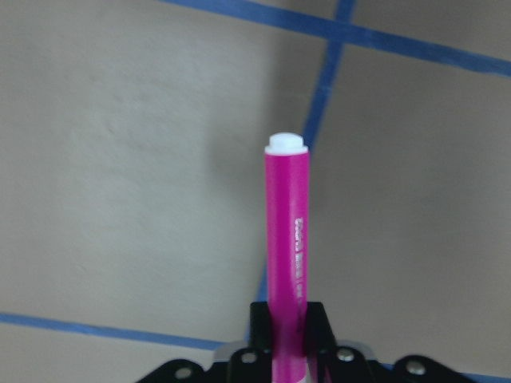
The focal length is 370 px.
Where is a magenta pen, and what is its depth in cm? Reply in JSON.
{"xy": [286, 153], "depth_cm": 12.8}
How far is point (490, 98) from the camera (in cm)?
22.1
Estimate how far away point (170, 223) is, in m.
0.24
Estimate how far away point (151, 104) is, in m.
0.21
